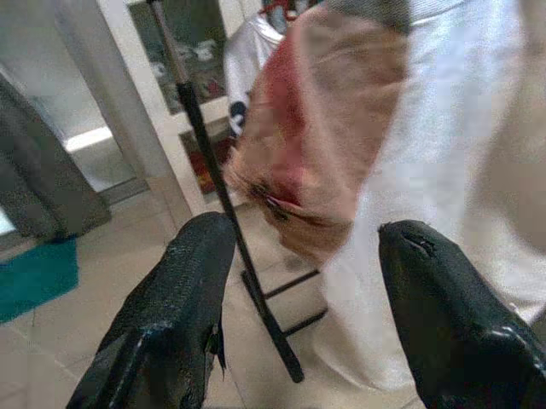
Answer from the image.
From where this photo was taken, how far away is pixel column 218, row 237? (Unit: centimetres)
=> It's about 8.6 cm away.
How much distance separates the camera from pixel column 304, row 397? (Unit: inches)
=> I'd estimate 32.6 in.
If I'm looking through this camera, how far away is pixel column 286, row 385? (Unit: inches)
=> Pixel column 286, row 385 sits about 33.5 in away.
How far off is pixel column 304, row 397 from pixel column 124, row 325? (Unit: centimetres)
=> Approximately 88.8 cm.
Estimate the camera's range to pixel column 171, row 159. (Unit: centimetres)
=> 108.3 cm from the camera.
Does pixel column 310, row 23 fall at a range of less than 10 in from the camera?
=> yes
